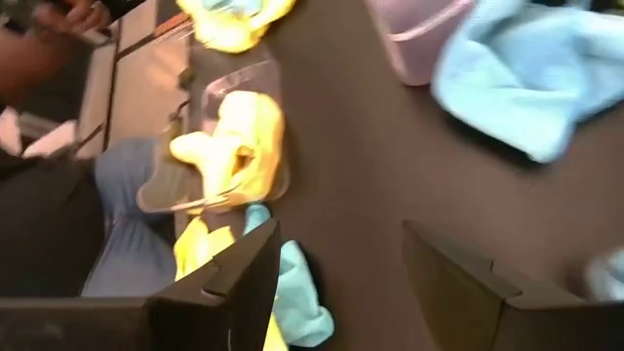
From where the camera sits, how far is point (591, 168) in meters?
0.291

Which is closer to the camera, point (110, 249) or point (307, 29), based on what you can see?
point (307, 29)

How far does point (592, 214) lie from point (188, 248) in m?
0.462

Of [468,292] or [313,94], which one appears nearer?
[468,292]

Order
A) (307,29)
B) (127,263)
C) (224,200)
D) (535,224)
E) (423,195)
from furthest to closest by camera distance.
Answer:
(127,263)
(307,29)
(224,200)
(423,195)
(535,224)

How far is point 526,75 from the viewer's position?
0.293 m

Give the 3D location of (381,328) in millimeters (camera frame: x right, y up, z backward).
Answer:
(72, -160, -337)

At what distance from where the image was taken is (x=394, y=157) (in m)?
0.375

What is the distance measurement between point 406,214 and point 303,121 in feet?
0.632

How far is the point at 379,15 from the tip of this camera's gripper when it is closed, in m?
0.253

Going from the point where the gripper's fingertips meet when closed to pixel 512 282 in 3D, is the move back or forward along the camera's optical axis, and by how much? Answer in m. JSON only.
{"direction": "back", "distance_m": 0.045}

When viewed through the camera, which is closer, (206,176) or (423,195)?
(423,195)

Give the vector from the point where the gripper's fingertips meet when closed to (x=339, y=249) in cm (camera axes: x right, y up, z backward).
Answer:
(2.0, -6.6, -26.9)

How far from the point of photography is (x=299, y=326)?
13.67 inches

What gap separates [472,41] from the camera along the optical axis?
300mm

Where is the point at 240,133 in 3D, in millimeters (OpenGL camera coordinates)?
(-92, 56, -394)

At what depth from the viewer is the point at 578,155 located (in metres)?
0.297

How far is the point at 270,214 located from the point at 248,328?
0.366 metres

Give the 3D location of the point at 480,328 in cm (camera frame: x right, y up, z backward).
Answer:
(3.4, -3.1, -6.4)

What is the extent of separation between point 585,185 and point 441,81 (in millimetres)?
164

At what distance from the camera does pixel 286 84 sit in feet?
1.565

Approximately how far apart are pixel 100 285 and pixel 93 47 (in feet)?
8.443

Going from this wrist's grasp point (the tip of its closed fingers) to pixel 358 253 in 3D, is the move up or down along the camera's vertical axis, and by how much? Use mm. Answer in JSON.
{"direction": "down", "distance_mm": 68}

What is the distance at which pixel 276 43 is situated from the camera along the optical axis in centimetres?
50.8

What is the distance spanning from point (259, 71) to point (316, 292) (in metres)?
0.347

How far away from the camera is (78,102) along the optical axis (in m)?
2.446

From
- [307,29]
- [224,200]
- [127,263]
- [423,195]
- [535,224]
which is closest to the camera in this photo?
[535,224]
